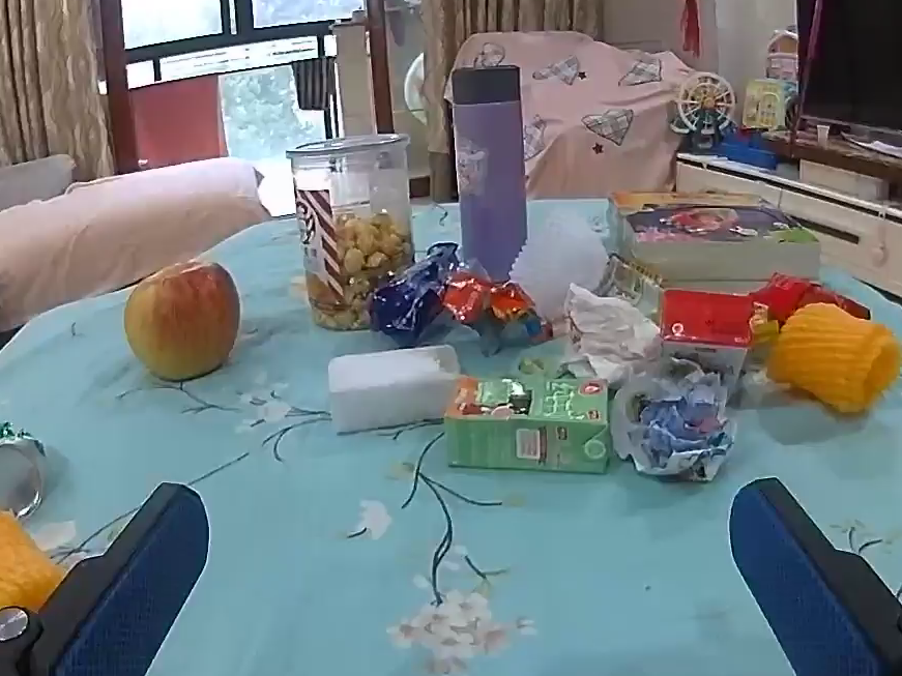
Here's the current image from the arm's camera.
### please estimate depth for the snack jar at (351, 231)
46.5 cm.

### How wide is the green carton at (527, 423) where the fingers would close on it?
4.7 cm.

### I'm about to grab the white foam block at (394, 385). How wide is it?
4.7 cm.

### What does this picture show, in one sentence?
The picture shows a gripper positioned before a cluttered table with a floral cloth in a living room.

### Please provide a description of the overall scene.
A table covered with a light blue floral cloth holds an assortment of items, including an apple, a clear jar of snacks, a purple flask, a green carton, books and crumpled wrappers. Two gripper fingers in black and blue are visible at the lower edges of the view. Behind the table is a living room with furniture draped in pink fabric, a window and a television.

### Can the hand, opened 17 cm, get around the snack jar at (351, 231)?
Yes.

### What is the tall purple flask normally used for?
Holding and carrying drinks.

